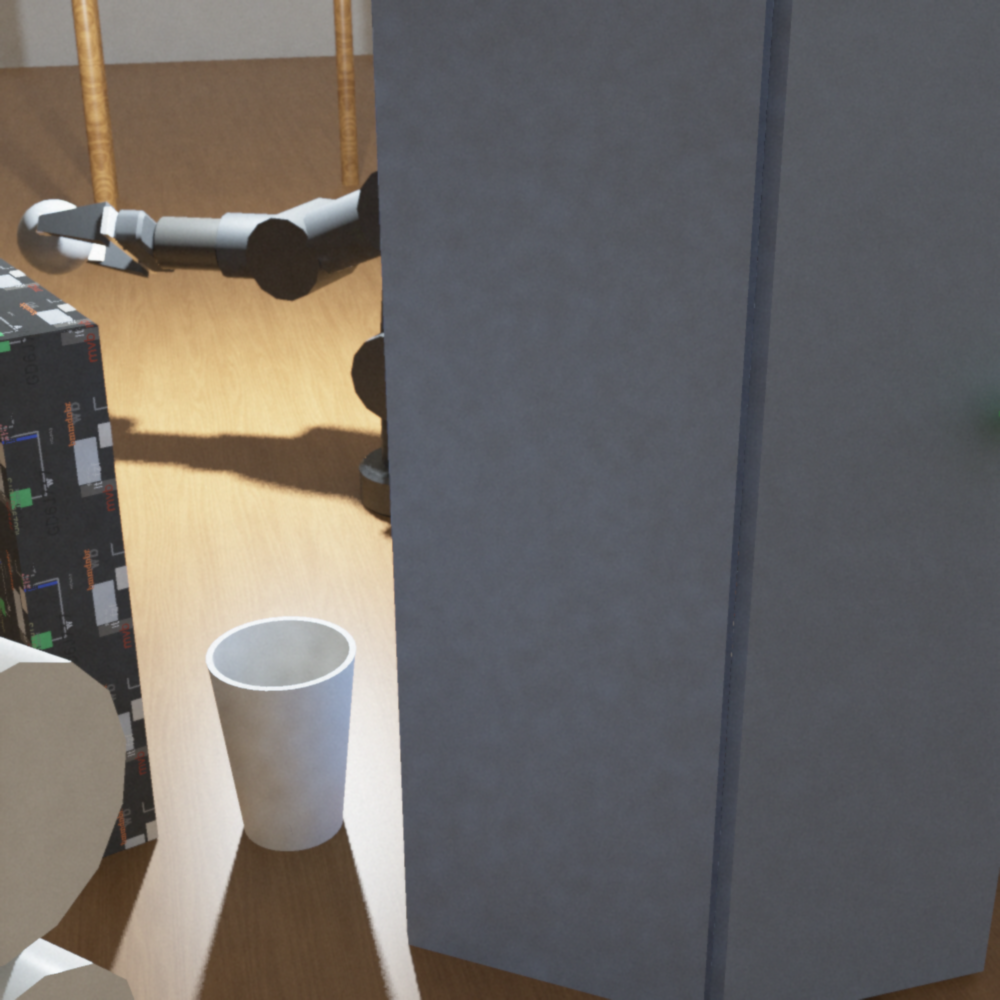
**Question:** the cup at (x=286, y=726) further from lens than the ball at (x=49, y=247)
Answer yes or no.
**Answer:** no

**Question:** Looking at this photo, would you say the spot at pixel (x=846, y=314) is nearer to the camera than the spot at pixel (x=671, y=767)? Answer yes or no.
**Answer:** yes

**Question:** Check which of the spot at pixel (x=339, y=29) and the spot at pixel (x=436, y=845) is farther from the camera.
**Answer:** spot at pixel (x=339, y=29)

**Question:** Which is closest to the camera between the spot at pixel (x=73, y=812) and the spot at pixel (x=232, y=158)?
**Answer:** spot at pixel (x=73, y=812)

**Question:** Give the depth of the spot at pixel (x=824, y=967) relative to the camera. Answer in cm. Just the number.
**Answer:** 69.5

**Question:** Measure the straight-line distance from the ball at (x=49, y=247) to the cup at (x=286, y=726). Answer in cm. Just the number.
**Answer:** 66.8

